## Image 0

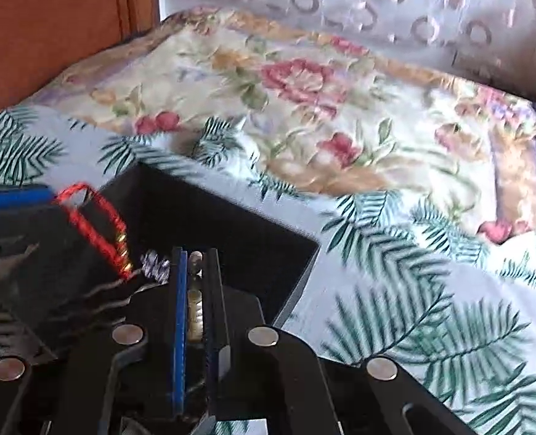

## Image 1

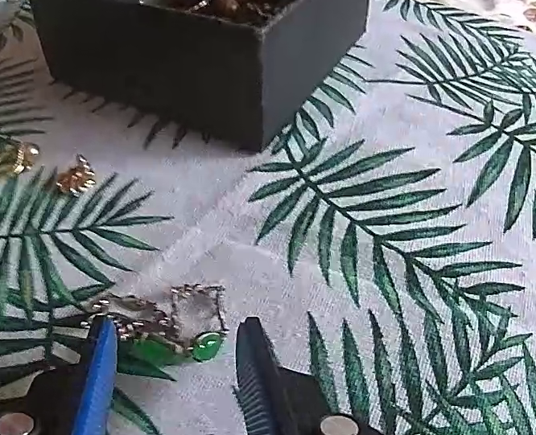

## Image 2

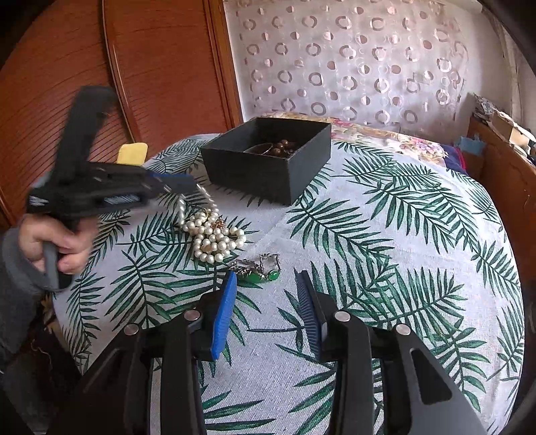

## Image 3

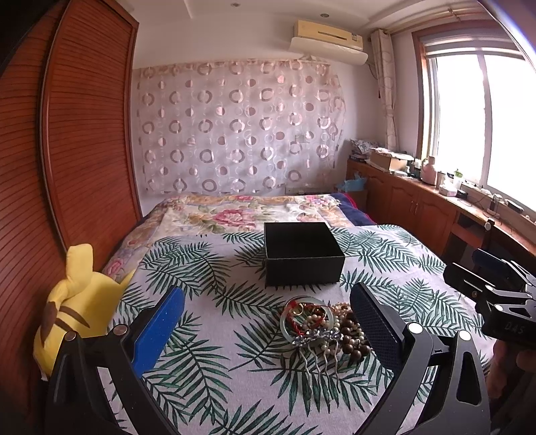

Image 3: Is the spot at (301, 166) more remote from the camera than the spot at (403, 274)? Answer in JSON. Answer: {"answer": true}
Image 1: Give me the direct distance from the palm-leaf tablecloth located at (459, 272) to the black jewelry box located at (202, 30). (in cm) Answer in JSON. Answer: {"answer_cm": 12.3}
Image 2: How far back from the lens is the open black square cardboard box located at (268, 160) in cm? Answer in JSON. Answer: {"answer_cm": 19.1}
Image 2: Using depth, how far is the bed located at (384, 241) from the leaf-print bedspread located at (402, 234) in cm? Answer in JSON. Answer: {"answer_cm": 2.4}
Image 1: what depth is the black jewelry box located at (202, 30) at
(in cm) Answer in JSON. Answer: {"answer_cm": 16.6}
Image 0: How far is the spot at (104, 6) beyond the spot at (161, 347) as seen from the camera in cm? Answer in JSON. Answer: {"answer_cm": 91.9}
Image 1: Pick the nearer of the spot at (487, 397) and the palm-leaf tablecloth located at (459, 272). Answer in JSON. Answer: {"answer": "spot at (487, 397)"}
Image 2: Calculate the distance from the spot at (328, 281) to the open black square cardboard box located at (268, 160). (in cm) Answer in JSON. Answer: {"answer_cm": 12.2}
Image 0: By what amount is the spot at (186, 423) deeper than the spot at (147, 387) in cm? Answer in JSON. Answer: {"answer_cm": 6.1}
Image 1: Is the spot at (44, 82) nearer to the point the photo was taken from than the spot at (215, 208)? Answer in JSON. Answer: {"answer": false}
